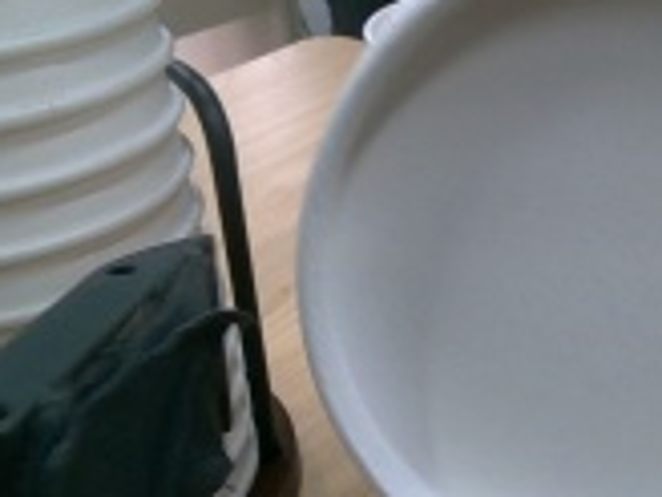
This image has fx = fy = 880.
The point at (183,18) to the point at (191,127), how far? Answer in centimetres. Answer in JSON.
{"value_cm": 143.4}
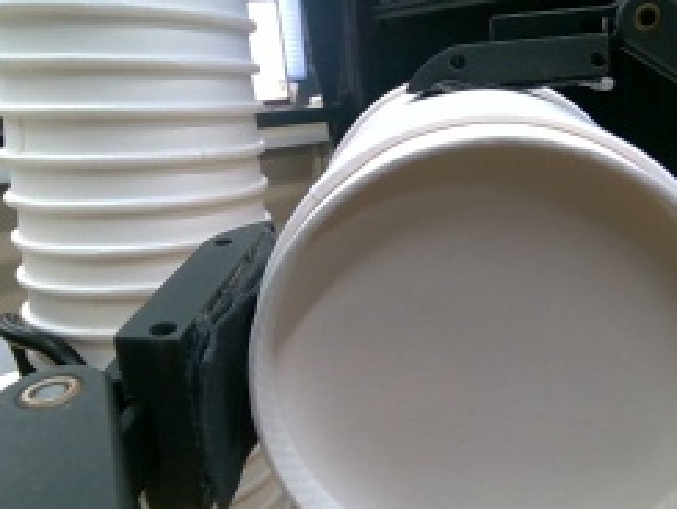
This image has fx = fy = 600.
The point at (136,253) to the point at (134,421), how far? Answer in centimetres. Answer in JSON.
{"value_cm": 12.9}
